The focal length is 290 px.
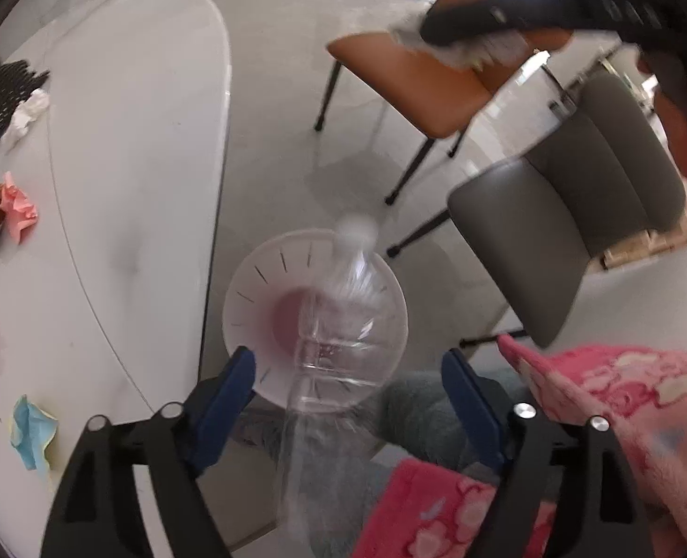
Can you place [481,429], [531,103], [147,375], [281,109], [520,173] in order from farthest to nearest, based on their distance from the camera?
[531,103] > [281,109] > [520,173] > [147,375] > [481,429]

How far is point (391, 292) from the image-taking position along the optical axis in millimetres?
418

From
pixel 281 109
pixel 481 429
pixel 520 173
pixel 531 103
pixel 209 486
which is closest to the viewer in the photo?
pixel 481 429

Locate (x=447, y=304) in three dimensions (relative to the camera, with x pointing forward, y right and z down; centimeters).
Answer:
(100.5, 38.0, 9.4)

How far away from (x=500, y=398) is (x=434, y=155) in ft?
4.102

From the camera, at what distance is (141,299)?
138 mm

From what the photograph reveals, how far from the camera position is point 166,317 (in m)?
0.140

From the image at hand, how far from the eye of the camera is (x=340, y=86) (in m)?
1.119

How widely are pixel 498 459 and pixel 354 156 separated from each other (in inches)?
44.02

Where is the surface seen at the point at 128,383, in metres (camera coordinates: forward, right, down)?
(0.127, -0.128, 0.062)

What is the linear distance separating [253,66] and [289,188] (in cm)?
74.9

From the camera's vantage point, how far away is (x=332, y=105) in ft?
3.557

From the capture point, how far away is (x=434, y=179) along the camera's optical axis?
3.619 feet

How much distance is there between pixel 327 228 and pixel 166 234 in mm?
835

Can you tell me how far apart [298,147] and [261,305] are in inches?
30.10

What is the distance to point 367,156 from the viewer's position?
1060 mm

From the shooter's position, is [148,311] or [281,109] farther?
[281,109]

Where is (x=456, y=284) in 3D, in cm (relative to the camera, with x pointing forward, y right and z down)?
(102.9, 42.8, 2.1)

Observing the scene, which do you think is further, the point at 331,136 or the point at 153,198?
the point at 331,136

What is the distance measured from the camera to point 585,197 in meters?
0.561

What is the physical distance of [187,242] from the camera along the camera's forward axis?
150 mm

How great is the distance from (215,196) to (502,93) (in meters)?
2.105

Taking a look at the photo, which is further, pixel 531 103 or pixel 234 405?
pixel 531 103
